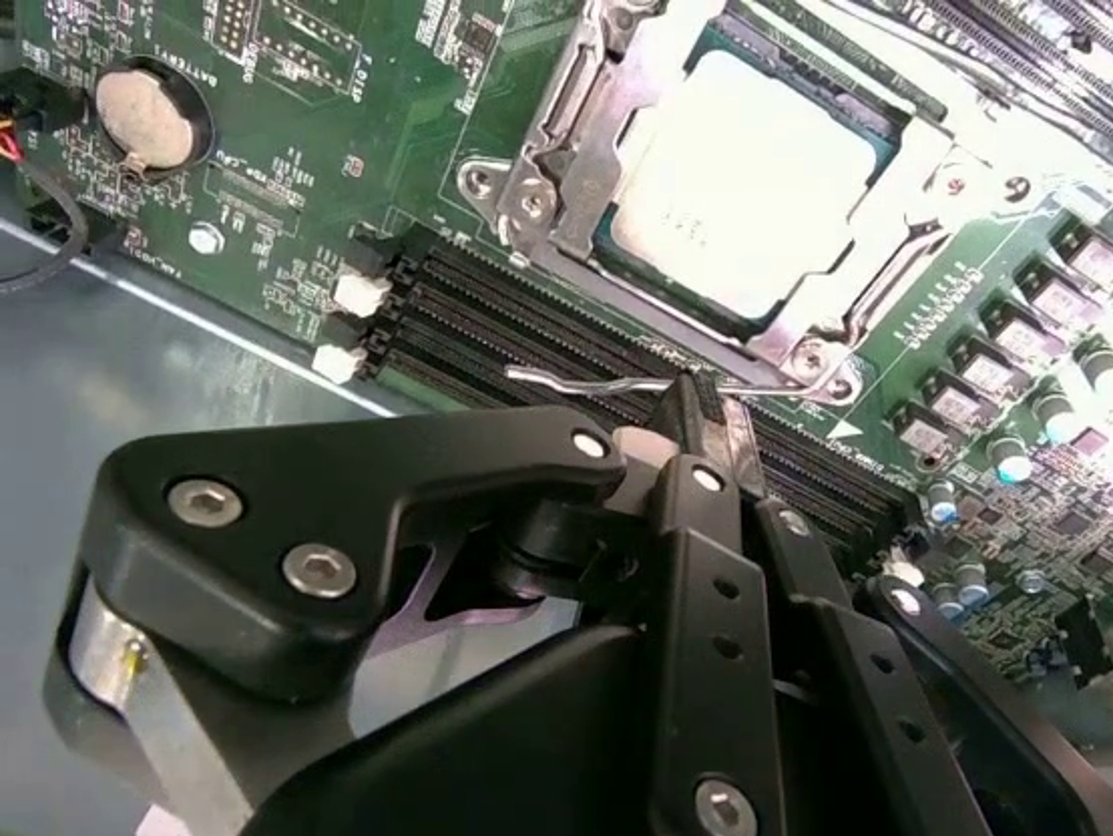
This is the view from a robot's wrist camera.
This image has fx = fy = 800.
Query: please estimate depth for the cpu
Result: Approximately 0.155 m.
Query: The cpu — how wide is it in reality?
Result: Approximately 0.046 m.
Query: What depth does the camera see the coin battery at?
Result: Approximately 0.164 m.
